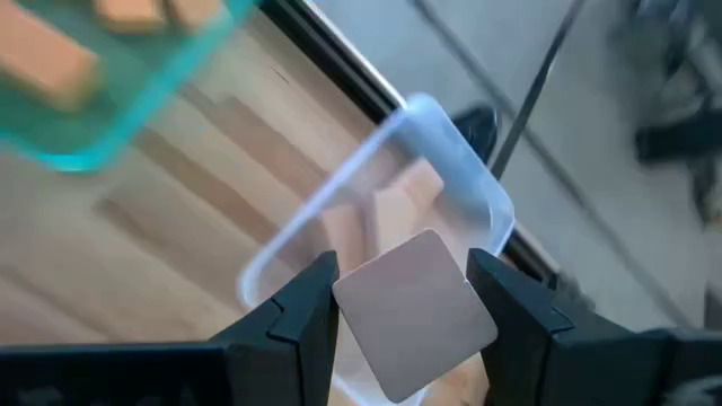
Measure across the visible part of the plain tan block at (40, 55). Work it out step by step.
Real span ≈ 3.3 cm
Opposite edges: (21, 85), (57, 30)
Span in the image = √((57 - 21)² + (85 - 30)²) = 66 px
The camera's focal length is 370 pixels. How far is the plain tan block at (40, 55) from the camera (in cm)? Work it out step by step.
Depth = focal length × real span / span in the image = 370 × 3.3 / 66 = 18.5 cm
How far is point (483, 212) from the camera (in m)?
0.311
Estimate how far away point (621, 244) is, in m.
1.848
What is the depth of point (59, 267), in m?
0.193
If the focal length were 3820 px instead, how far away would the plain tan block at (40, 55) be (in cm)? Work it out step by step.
Depth = focal length × real span / span in the image = 3820 × 3.3 / 66 = 191.0 cm
